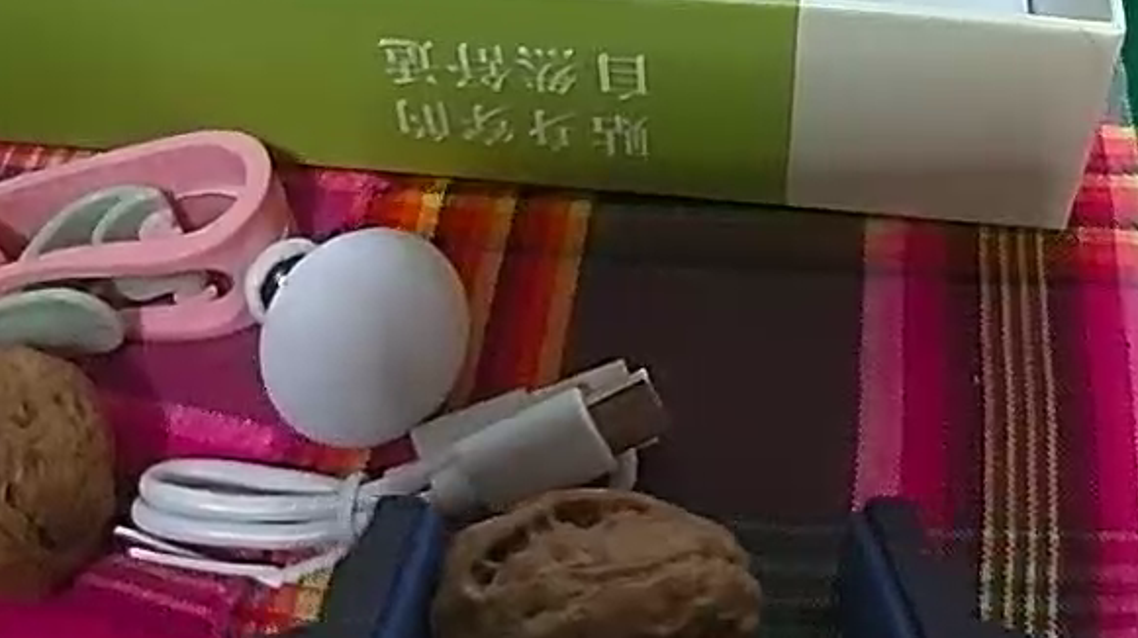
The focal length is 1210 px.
[request] Wedging a spacer between the white ball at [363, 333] and the walnut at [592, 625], should it be placed just right or left of the walnut in the image?
[reply] left
[request] To tow the walnut over to the white ball, which way should the robot drag it, left or right?
[reply] left
